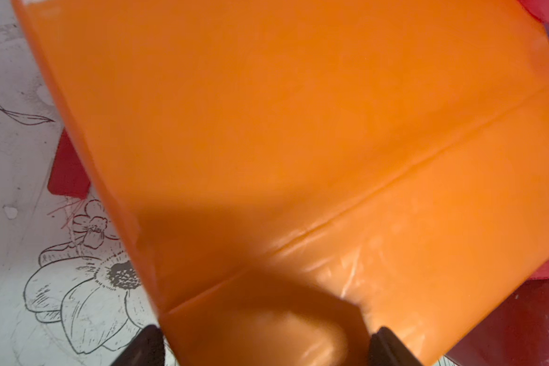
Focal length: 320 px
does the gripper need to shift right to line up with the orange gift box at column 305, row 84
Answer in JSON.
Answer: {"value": true}
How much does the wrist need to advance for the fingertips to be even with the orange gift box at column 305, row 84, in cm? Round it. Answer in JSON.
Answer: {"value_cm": 3}
